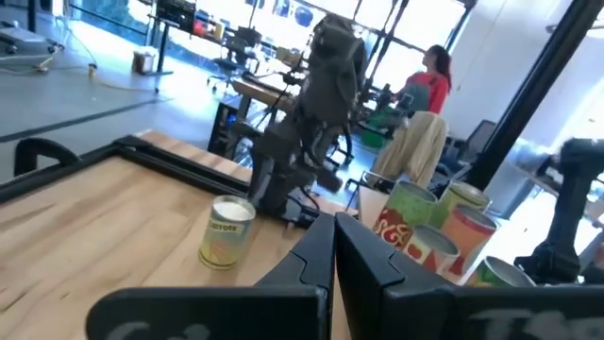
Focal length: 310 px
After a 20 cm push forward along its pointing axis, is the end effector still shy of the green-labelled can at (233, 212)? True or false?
true
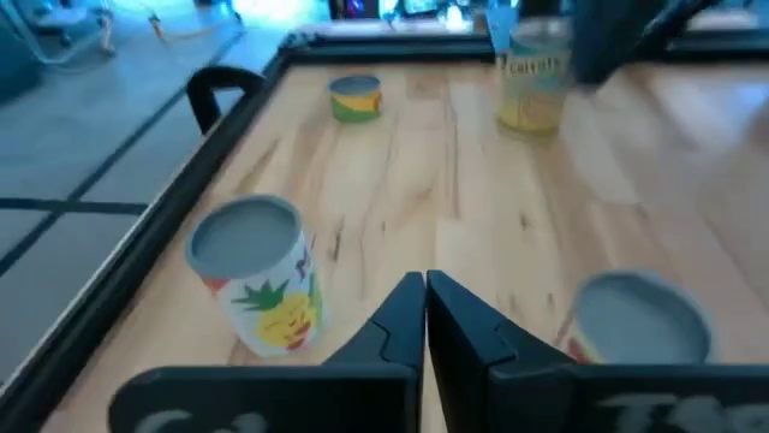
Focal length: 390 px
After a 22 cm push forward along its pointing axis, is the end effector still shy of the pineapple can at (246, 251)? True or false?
false
